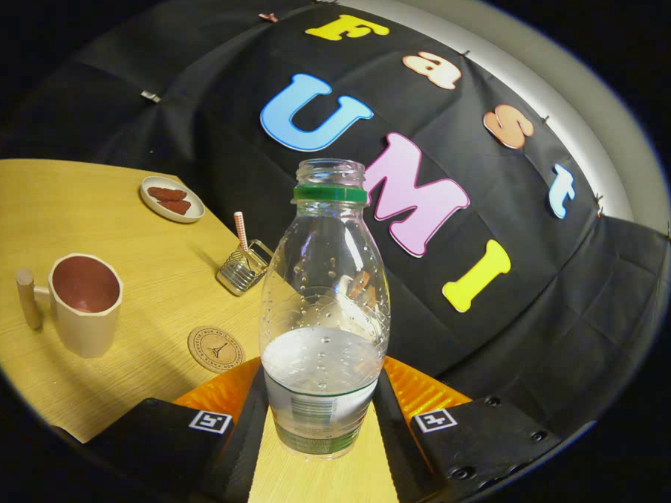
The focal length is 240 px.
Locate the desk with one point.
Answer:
(139, 396)

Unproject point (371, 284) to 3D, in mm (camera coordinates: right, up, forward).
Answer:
(15, -15, 97)

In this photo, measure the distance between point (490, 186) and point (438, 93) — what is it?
413 mm

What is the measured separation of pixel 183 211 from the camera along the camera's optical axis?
1.891 feet

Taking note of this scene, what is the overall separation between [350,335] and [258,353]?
29.3cm

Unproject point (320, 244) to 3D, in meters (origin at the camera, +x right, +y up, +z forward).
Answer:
(-0.006, 0.003, 0.094)

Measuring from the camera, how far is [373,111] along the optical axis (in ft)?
2.09

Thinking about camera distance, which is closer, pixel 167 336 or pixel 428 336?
pixel 167 336

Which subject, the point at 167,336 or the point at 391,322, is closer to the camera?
the point at 167,336

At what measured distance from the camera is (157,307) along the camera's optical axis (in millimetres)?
285

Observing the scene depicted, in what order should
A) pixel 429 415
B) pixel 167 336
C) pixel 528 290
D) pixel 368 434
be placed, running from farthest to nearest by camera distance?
1. pixel 528 290
2. pixel 368 434
3. pixel 167 336
4. pixel 429 415

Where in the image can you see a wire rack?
(243, 269)

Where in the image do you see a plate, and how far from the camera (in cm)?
(171, 198), 57.3 cm

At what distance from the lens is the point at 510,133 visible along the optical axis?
620 millimetres

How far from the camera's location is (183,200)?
25.16 inches

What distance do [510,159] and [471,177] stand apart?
0.22 m

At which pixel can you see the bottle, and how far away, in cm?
(323, 307), 9.1 cm

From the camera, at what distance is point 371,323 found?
3.76 inches

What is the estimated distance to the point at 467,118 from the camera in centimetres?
62.0

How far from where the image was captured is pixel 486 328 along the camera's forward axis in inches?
28.69

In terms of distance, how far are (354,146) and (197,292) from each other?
60.1cm
